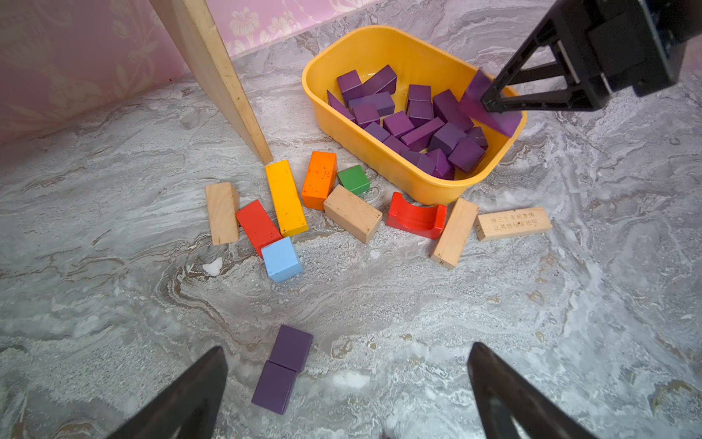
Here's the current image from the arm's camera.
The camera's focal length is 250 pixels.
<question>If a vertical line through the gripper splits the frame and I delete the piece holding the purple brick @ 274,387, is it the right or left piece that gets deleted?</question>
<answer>left</answer>
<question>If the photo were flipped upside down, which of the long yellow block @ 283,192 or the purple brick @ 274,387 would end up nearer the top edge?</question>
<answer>the purple brick</answer>
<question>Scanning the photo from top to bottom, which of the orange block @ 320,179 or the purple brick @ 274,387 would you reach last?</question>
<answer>the purple brick</answer>
